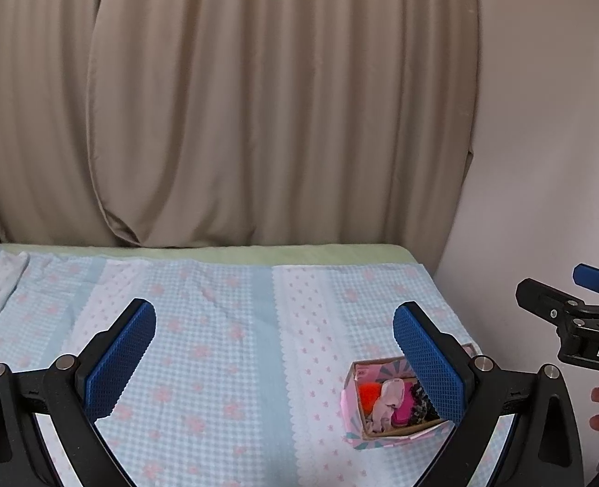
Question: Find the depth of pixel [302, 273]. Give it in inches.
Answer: 36.1 inches

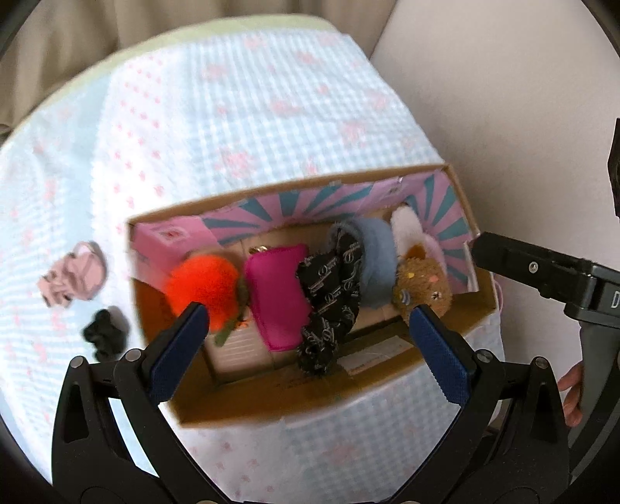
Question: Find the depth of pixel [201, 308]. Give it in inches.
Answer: 3.9 inches

